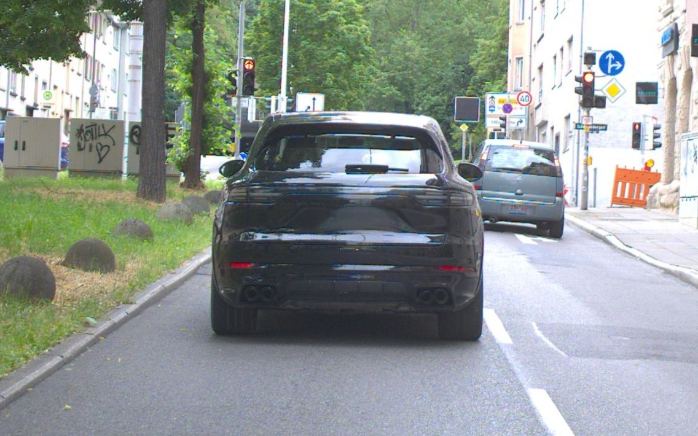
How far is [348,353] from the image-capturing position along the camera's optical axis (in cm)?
1442

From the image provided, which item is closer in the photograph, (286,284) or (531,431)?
(531,431)

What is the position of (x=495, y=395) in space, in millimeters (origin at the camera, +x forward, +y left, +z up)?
(12330, -858, -1030)

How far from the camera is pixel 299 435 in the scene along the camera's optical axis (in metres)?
10.6

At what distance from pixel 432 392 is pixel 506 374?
4.00 ft

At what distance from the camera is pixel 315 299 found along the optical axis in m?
14.4

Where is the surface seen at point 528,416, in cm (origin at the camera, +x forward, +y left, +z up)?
(1145, -97, -107)

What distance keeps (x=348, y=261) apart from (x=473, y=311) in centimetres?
108

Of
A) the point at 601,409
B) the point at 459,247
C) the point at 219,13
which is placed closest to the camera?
the point at 601,409

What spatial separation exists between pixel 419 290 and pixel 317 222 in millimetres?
861

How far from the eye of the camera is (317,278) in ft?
47.4

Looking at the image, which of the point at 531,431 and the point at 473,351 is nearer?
the point at 531,431

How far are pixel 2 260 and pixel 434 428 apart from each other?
336 inches

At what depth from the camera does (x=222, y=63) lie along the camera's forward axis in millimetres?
41369

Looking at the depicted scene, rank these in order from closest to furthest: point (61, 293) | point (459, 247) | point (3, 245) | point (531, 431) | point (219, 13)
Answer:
1. point (531, 431)
2. point (459, 247)
3. point (61, 293)
4. point (3, 245)
5. point (219, 13)

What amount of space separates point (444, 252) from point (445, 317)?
81 cm

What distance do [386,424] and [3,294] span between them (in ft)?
21.0

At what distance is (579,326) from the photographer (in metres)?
17.6

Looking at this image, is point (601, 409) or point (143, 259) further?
point (143, 259)

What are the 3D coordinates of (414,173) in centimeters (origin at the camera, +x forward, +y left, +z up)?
(1453, -45, 30)

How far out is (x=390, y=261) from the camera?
1429 cm

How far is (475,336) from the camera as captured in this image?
15021 mm

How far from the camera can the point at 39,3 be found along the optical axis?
1345 inches
